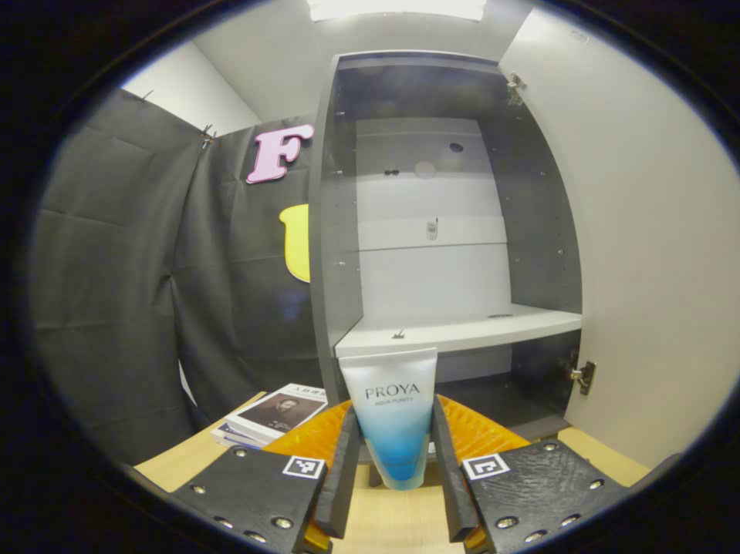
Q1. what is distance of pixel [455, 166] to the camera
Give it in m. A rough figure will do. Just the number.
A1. 0.60

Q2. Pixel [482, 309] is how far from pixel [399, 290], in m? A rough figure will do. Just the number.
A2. 0.21

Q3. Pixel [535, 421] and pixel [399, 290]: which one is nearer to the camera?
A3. pixel [535, 421]

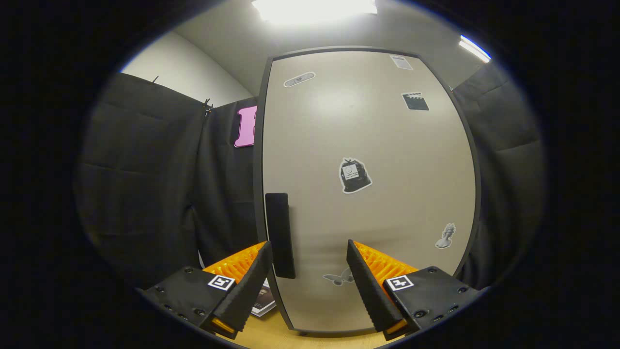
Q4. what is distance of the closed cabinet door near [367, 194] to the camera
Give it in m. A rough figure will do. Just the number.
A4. 0.18

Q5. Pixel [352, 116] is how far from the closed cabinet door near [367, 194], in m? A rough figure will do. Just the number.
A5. 0.12

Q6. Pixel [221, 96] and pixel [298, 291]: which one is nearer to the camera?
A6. pixel [298, 291]

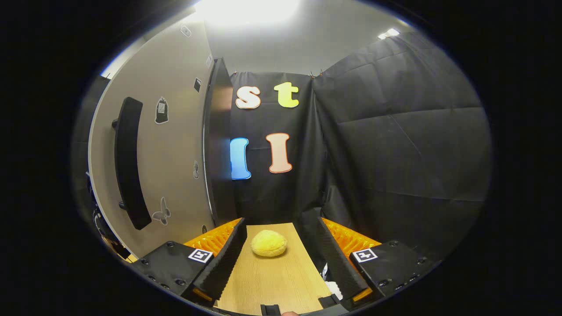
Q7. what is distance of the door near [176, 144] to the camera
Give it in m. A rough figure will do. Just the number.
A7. 0.19

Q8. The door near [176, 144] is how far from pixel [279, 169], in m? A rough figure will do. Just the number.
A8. 0.64

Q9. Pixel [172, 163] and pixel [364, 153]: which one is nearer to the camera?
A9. pixel [172, 163]

